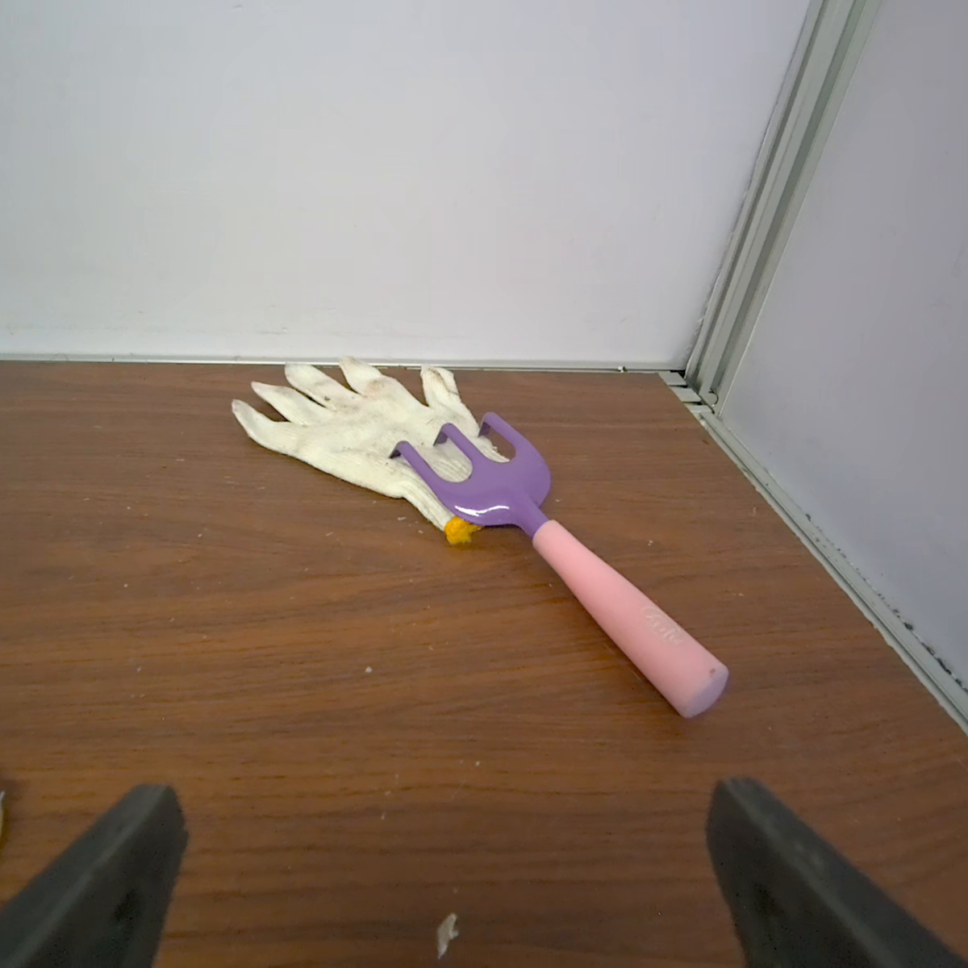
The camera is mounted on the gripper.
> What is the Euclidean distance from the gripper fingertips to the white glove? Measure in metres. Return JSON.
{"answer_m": 0.30}
